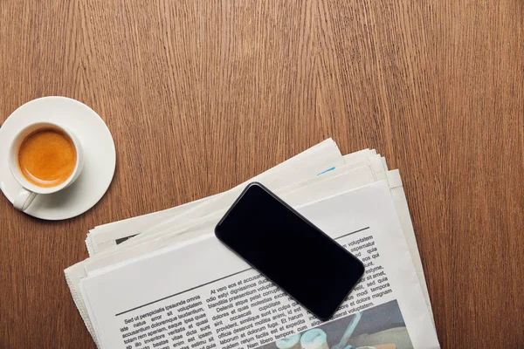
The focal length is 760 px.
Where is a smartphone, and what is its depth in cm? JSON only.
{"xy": [290, 250], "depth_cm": 74.5}
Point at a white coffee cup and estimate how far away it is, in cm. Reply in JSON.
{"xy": [29, 186], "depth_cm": 71.4}
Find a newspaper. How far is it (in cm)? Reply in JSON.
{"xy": [195, 212], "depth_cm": 74.6}
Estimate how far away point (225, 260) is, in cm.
74.1
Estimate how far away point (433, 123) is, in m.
0.763
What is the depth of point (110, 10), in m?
0.744
